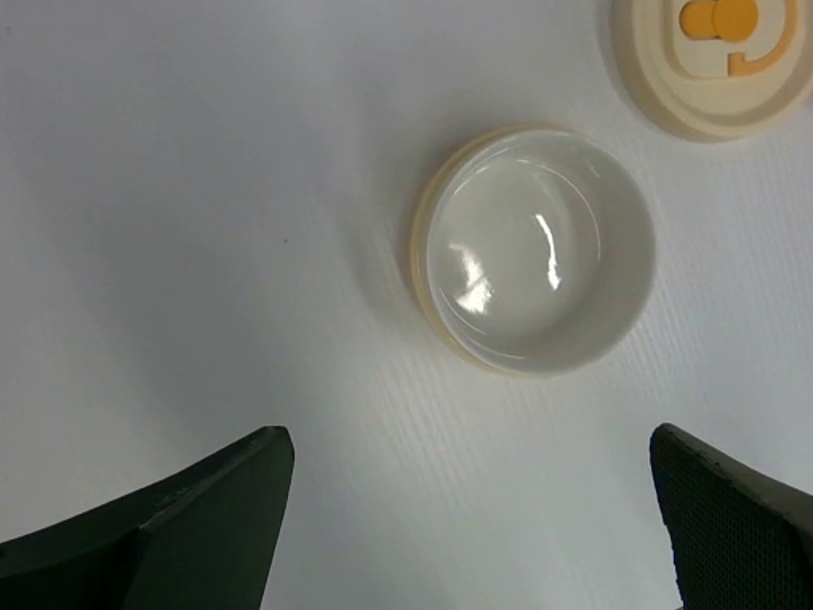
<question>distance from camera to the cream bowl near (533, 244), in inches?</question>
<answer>It's about 12.6 in away.</answer>
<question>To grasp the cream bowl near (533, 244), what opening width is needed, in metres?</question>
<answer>0.112 m, roughly.</answer>
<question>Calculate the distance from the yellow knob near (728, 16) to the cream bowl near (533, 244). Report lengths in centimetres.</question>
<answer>I'd say 14.8 cm.</answer>
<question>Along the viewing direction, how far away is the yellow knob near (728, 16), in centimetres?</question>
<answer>I'd estimate 30.9 cm.</answer>
